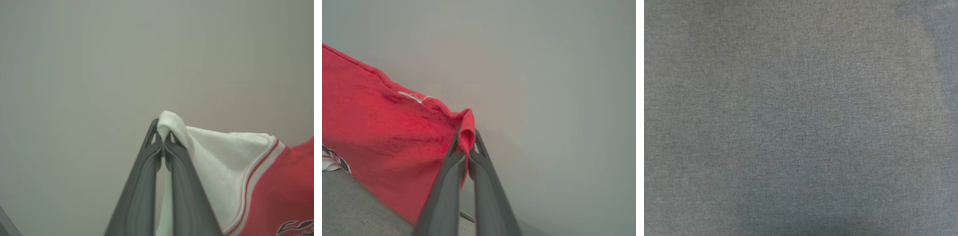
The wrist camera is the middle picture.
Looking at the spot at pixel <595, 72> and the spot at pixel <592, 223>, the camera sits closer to the spot at pixel <595, 72>.
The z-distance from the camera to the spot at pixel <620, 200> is 317 mm.
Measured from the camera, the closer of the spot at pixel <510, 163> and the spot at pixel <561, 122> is the spot at pixel <561, 122>.
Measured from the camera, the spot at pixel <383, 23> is 294 mm away.
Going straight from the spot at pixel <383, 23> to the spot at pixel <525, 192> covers 486 mm.
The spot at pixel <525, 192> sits 396 mm from the camera.
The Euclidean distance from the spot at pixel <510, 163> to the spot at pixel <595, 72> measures 228 mm.
